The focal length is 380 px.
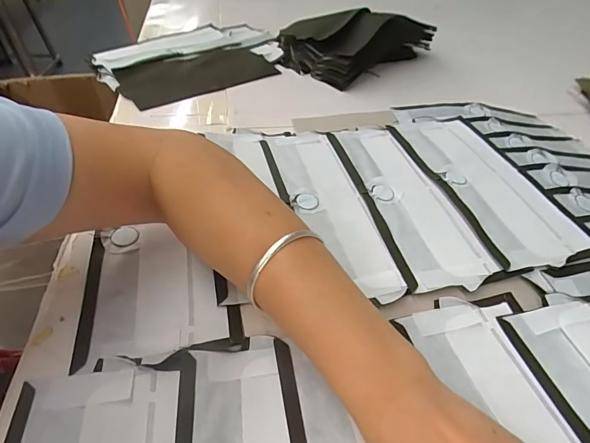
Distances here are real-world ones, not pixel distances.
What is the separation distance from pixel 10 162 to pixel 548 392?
352 mm

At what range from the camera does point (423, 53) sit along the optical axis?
2.195ft

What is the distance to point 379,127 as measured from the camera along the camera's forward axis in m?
0.465

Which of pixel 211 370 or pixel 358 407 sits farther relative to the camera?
pixel 211 370

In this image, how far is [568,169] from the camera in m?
0.417

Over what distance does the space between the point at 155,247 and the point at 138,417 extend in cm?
13.2

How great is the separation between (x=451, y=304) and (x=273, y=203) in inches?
6.25

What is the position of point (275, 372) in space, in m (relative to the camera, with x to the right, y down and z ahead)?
(-0.013, 0.099, 0.251)

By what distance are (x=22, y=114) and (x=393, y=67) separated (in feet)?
1.898

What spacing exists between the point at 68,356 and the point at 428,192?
12.99 inches

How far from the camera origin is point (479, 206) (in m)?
0.364

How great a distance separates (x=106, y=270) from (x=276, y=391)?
162 mm

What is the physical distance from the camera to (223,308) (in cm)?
28.1

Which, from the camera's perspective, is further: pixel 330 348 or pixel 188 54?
pixel 188 54

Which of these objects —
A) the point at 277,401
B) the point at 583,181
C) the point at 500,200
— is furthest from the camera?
the point at 583,181

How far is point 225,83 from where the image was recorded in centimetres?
56.6

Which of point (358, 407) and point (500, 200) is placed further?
point (500, 200)

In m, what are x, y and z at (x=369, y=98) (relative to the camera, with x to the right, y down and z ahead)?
(0.119, -0.195, 0.608)

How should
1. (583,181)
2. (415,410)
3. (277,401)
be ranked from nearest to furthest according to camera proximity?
(415,410) → (277,401) → (583,181)

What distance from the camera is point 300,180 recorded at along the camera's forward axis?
393 mm

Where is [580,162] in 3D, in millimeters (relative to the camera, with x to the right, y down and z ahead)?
(328, -68, 435)

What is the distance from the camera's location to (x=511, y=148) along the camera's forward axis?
433 millimetres

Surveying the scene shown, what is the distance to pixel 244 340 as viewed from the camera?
0.862ft
